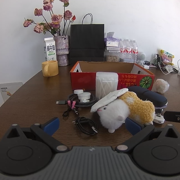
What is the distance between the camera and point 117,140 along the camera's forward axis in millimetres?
188

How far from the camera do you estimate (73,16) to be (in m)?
0.529

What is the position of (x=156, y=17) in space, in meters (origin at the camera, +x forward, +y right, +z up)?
(0.673, 0.646, 0.719)

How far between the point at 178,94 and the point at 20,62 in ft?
4.092

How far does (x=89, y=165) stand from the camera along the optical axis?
0.043m

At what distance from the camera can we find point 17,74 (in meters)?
0.883

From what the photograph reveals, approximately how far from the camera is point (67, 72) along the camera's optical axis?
619 millimetres

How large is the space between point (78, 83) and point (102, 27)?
530 millimetres

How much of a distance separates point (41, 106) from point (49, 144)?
0.873 ft

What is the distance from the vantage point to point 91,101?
29.2 centimetres

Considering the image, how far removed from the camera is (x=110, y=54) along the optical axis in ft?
2.439

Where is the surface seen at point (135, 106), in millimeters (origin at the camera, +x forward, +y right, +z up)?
(212, 101, -36)

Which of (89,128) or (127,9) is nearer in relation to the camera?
(89,128)

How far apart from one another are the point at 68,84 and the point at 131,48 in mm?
656

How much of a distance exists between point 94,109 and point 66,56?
2.110 ft

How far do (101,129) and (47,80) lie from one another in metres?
0.392

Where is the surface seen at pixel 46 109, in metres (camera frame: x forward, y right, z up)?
(0.279, -0.126, -0.057)

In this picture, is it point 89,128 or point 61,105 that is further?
point 61,105

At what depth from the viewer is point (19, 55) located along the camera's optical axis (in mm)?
804

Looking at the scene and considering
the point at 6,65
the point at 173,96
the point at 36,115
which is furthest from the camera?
the point at 6,65

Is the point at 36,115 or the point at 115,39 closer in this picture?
the point at 36,115

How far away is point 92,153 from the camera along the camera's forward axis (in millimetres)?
53

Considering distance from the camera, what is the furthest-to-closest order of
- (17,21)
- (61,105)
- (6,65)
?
(6,65)
(17,21)
(61,105)
